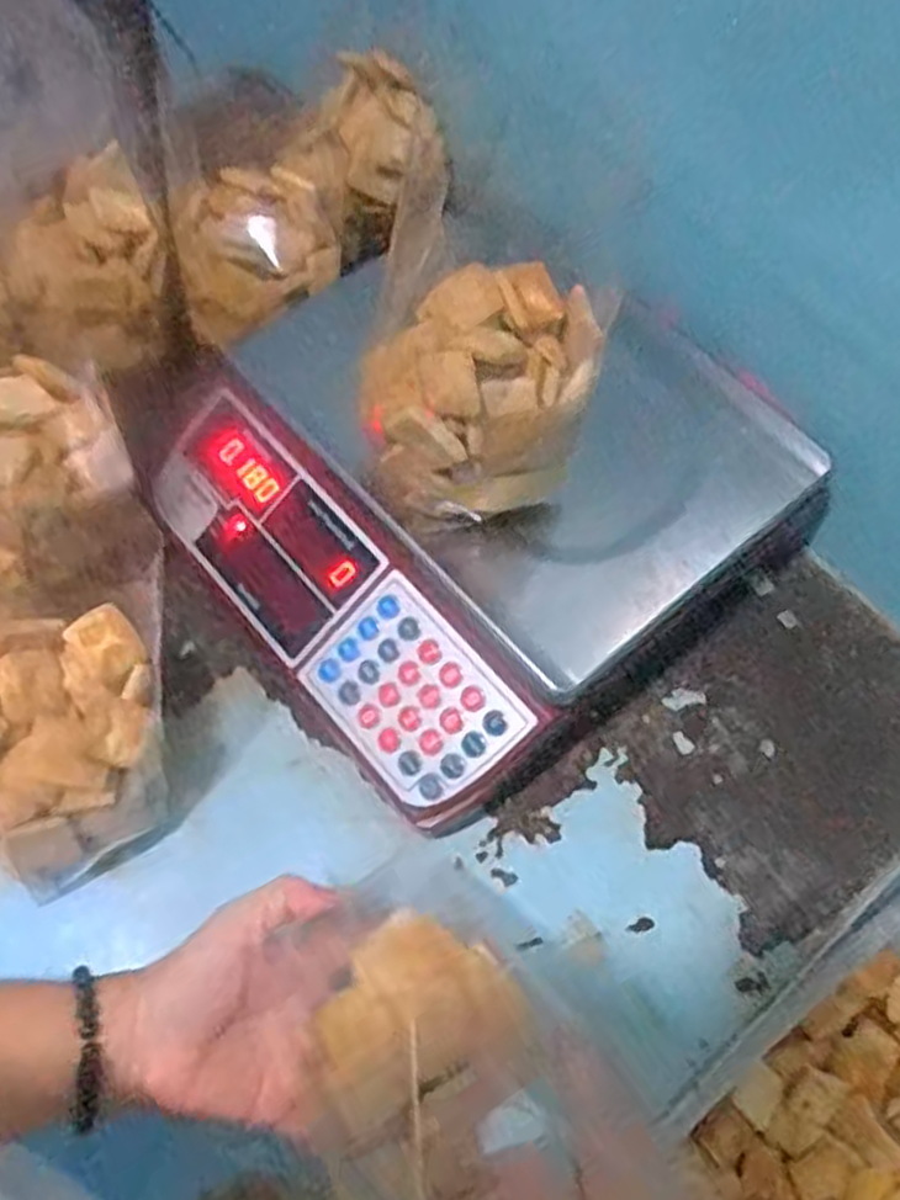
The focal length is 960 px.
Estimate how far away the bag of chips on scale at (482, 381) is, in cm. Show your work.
Edge pixels: (482, 263), (482, 525)
True size: about 13.5 cm
Size in the image = 525 - 263 = 262 px
Distance = focal length * true size / size in the image = 960 * 13.5 / 262 = 49.5 cm
